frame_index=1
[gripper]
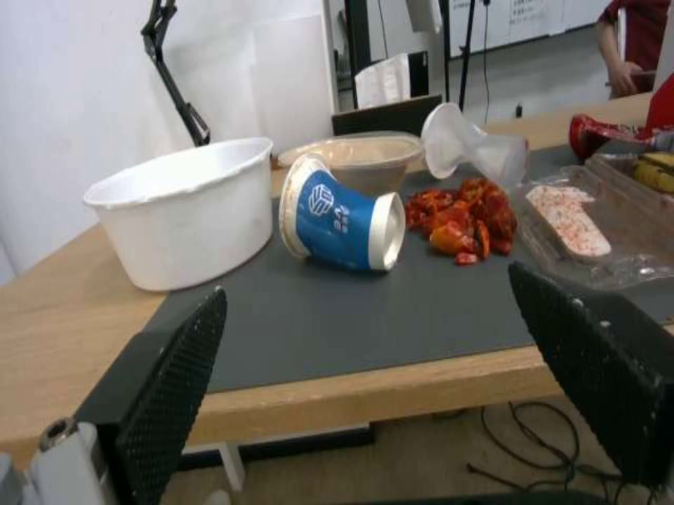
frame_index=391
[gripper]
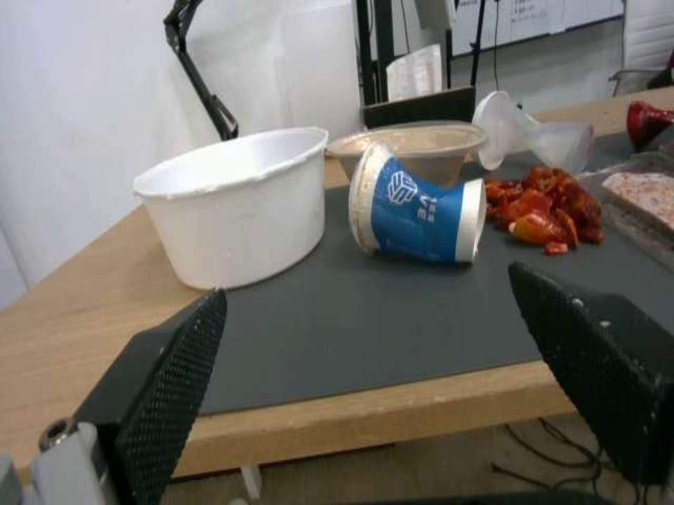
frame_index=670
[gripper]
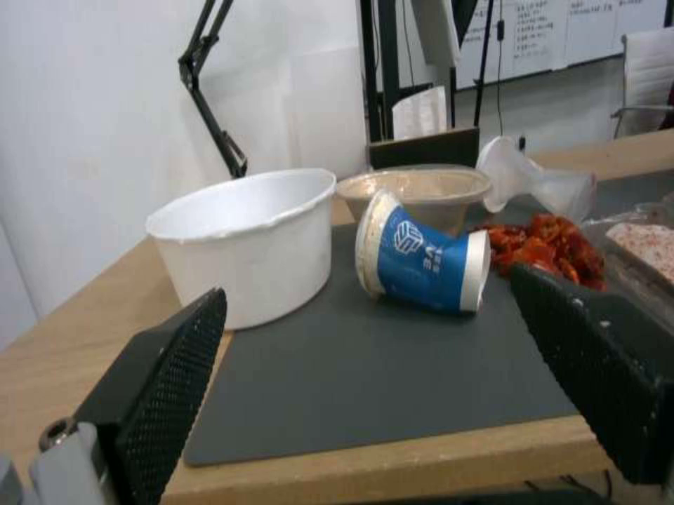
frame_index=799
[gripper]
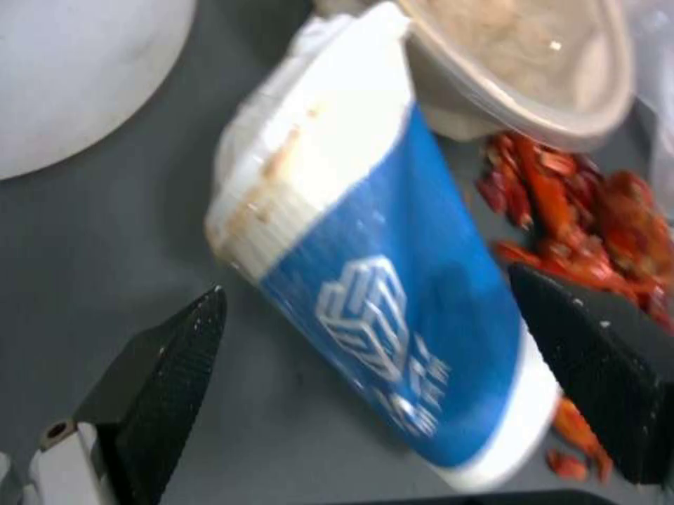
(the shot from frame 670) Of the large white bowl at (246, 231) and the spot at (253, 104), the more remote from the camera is the spot at (253, 104).
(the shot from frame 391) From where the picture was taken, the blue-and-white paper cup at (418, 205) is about 12.0 inches away.
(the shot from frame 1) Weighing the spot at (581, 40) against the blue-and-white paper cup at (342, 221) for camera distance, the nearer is the blue-and-white paper cup at (342, 221).
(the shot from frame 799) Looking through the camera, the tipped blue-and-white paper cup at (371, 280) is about 4.0 inches away.
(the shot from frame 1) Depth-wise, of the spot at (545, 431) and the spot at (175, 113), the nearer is the spot at (175, 113).
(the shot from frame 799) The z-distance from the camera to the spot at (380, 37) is 4.7 inches.
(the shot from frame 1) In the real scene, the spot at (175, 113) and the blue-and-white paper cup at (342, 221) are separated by 27.2 inches, point to point.
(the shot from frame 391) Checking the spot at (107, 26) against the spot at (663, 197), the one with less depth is the spot at (663, 197).
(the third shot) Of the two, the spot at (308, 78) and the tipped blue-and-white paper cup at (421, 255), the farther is the spot at (308, 78).
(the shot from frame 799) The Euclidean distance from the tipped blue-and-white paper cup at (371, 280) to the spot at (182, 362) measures 2.2 inches.
